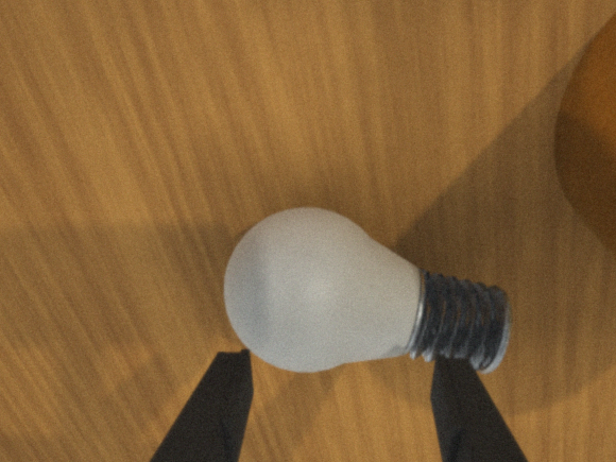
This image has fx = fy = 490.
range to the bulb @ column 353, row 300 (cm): 11.8
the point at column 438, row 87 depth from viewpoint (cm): 13.1
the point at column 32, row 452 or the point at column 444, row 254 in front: point at column 444, row 254
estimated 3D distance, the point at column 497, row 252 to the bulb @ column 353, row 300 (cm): 6.0
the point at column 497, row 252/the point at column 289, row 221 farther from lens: point at column 497, row 252
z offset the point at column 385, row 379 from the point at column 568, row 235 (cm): 3.6
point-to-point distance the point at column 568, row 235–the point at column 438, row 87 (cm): 6.2
